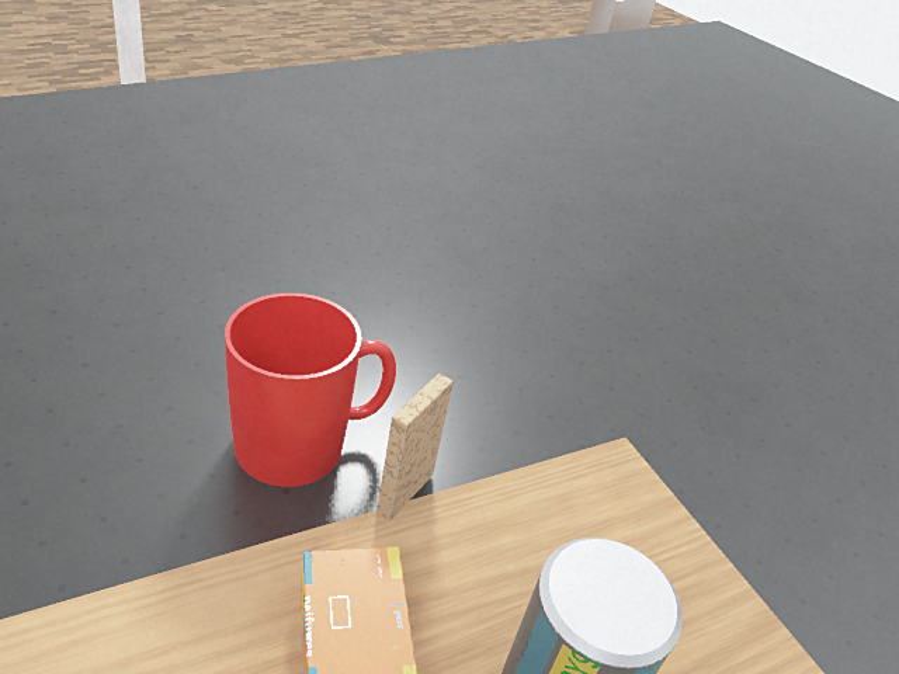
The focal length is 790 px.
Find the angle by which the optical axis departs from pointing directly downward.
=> 52 degrees
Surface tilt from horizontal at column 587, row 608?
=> 0 degrees
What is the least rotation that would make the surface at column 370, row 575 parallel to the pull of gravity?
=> 90 degrees
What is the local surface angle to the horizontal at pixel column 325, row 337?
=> 88 degrees
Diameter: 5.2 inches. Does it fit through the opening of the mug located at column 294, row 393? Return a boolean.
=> False
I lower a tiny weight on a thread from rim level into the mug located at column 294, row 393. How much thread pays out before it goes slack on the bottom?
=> 4.0 inches
